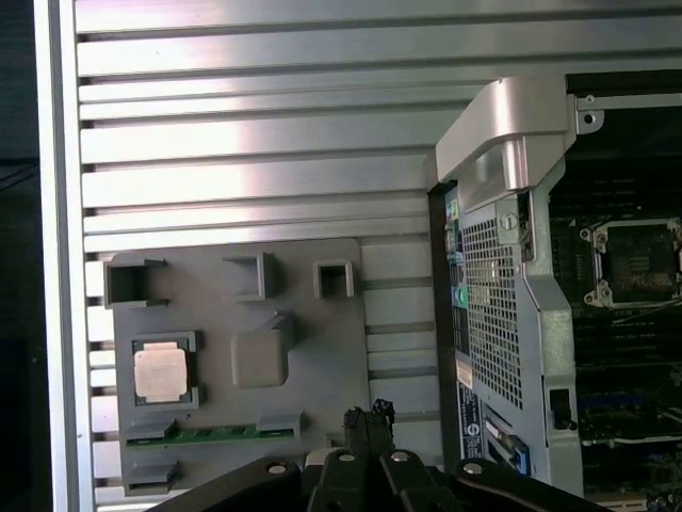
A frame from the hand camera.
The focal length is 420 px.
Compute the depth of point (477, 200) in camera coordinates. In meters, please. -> roughly 0.288 meters
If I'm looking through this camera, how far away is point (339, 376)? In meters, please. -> roughly 0.369 meters
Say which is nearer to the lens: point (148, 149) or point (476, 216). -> point (476, 216)
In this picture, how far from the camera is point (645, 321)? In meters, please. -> roughly 0.359 meters
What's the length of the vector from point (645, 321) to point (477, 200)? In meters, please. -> roughly 0.205 meters
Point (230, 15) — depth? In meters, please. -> roughly 0.382 meters
